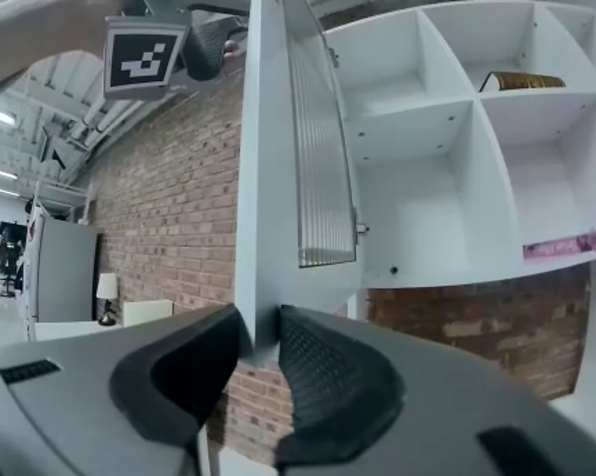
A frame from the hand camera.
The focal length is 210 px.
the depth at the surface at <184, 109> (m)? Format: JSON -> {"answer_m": 1.120}
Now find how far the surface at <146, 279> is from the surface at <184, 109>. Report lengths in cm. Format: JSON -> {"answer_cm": 116.0}
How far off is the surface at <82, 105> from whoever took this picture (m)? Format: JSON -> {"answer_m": 1.315}
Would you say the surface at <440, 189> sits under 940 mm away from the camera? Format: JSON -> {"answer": true}
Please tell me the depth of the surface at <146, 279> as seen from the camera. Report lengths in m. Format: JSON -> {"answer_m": 1.079}
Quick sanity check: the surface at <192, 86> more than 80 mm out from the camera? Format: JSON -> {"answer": true}
